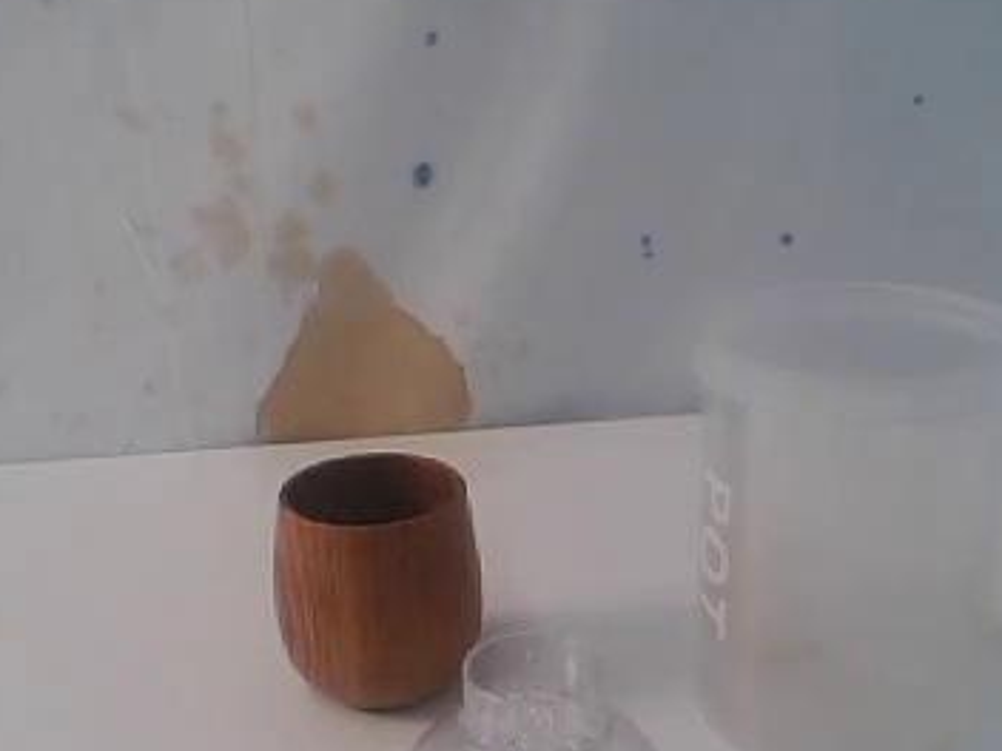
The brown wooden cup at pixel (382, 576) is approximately 7 centimetres in width.
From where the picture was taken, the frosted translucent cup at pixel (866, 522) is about 41 centimetres away.
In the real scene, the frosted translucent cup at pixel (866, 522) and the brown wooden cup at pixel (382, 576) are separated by 15 centimetres, point to point.
